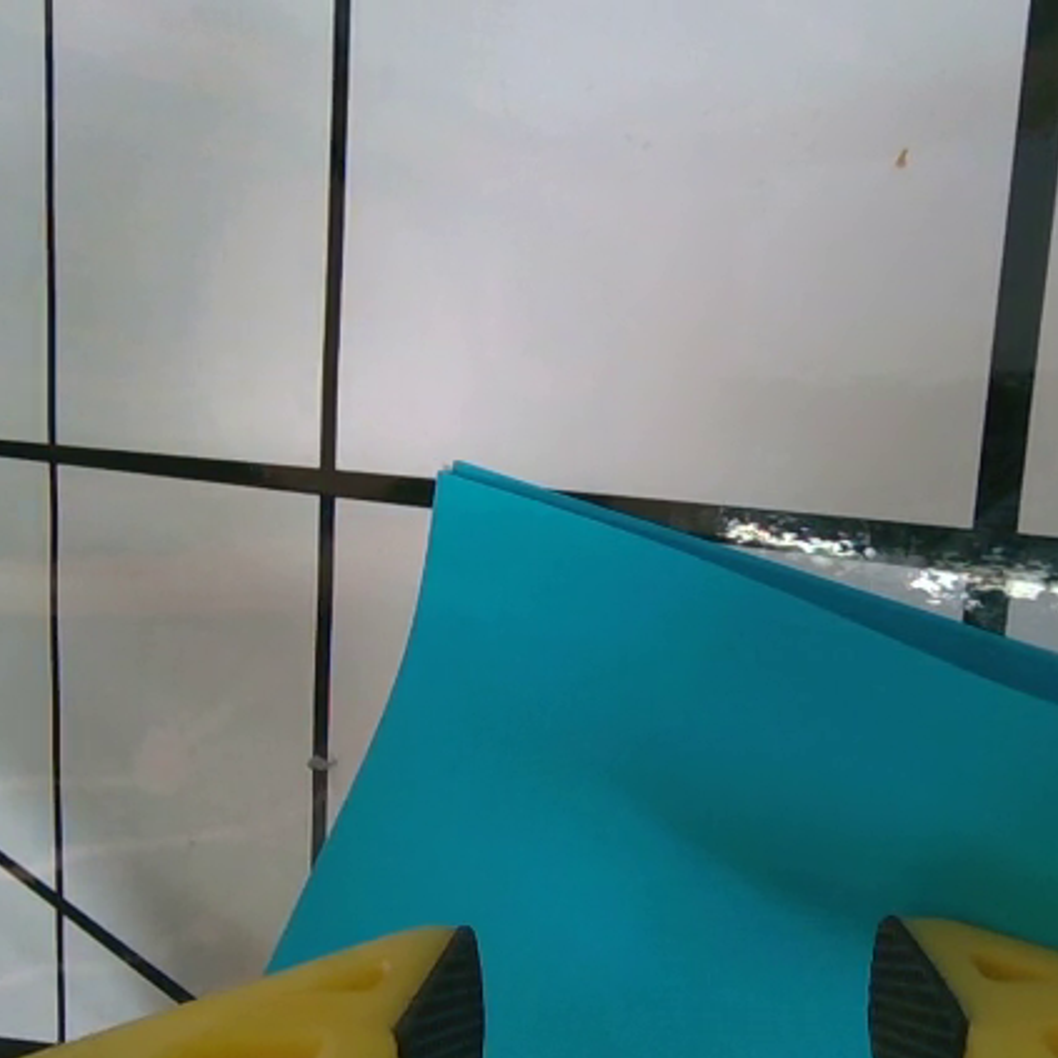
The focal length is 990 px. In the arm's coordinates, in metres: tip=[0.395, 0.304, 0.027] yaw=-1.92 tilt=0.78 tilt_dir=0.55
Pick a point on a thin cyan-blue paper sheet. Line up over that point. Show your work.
Thin cyan-blue paper sheet: at (671, 761)
Going straight down, the gripper lands at: (748, 940)
Error right in the image ≈ -0.009 m
Error up in the image ≈ 0.018 m
Image right, in the arm's axes = (cos(yaw), sin(yaw)) = (cos(-1.92), sin(-1.92)) = (-0.342, -0.940)
Image up, in the arm's axes = (-sin(yaw), cos(yaw)) = (0.940, -0.342)
Move = error right * image right + error up * image up = -0.009 * (-0.342, -0.940) + 0.018 * (0.940, -0.342) = (0.020, 0.002) m
Target = tip + move = (0.395, 0.304) + (0.020, 0.002) = (0.415, 0.306) m
Distance to move = sqrt(0.020^2 + 0.002^2) = 0.02010 m
Already lined up (within 0.02 m)? 0.02010 >= 0.02, so no
